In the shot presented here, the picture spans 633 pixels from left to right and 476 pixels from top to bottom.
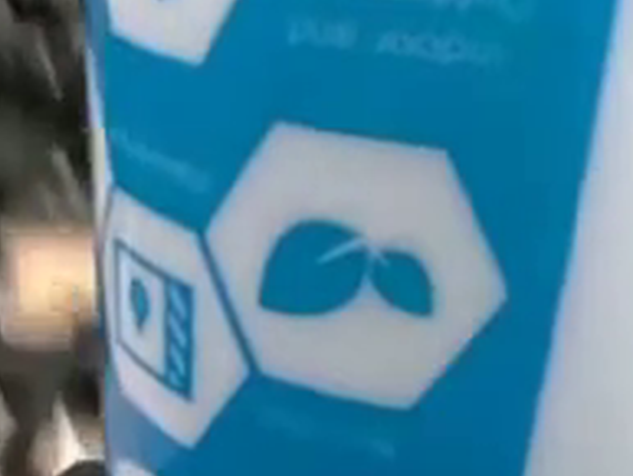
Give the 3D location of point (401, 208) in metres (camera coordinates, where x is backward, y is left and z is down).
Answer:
(-0.058, -0.005, -0.002)

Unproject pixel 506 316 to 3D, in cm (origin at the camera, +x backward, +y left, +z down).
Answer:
(-5.9, -1.0, 0.4)

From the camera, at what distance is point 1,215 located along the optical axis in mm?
393

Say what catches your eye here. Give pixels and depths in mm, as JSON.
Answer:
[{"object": "blue-and-white tube", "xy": [428, 201], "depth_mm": 57}]

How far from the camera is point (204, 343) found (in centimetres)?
6.5

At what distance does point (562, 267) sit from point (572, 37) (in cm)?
1.2

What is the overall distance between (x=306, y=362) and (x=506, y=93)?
19mm

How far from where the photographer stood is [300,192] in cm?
5.9

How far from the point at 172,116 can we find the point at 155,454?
2.3cm

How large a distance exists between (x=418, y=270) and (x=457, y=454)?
0.012 m

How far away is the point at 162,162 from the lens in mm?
63

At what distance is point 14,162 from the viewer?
393mm

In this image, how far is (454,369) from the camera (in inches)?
2.37

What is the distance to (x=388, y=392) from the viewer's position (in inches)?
2.41

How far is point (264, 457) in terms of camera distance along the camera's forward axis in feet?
0.214
